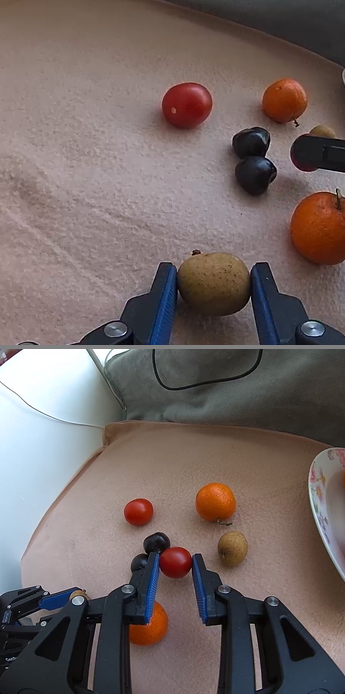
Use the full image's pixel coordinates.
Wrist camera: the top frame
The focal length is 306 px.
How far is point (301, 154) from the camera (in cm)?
17.8
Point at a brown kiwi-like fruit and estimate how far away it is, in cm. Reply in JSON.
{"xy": [214, 283], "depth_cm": 10.8}
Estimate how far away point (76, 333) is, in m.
0.10
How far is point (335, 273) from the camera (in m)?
0.17
